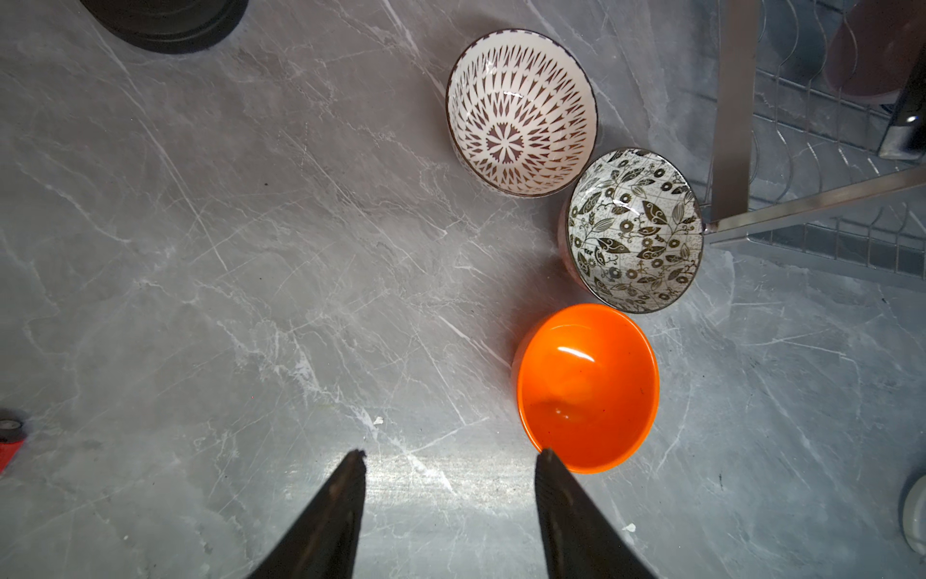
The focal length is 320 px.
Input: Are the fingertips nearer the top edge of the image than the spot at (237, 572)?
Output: yes
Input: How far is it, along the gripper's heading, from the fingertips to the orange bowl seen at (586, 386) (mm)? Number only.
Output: 141
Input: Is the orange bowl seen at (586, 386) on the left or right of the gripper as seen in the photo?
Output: right
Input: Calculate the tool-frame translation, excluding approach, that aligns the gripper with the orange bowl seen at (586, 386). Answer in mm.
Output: right 111, then down 104
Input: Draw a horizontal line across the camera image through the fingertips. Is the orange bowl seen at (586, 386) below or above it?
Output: above
